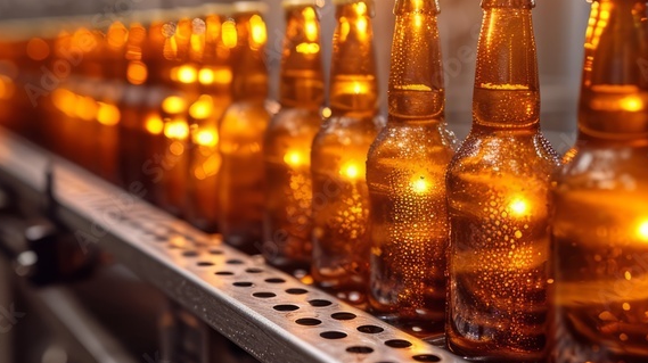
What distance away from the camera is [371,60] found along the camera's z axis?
0.95 m

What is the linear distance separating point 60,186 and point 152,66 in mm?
293

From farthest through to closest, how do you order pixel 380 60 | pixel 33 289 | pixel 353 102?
pixel 380 60 > pixel 33 289 > pixel 353 102

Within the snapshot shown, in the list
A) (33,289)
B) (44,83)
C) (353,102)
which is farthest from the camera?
(44,83)

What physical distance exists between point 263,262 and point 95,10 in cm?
750

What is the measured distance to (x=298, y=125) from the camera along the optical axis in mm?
1074

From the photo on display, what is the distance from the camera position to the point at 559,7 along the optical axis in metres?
4.68

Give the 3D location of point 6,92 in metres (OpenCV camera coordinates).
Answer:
(-1.05, -0.30, 2.99)

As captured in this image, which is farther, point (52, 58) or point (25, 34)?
point (25, 34)

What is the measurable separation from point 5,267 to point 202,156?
49.7 inches

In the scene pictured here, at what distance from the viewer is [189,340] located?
137cm

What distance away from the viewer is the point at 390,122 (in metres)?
0.87

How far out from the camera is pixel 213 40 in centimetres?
133

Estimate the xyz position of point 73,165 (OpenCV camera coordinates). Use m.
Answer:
(-0.56, -0.04, 2.02)

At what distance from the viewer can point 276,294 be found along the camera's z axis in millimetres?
903

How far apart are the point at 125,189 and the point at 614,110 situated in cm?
122

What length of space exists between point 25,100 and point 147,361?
140 centimetres

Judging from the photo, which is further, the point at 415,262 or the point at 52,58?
the point at 52,58

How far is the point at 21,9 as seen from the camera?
974 centimetres

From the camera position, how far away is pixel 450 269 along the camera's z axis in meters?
0.77

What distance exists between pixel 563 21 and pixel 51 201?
3.77m

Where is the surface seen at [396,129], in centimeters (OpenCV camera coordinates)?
(7, -5, 86)

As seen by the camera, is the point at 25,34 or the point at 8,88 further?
the point at 25,34
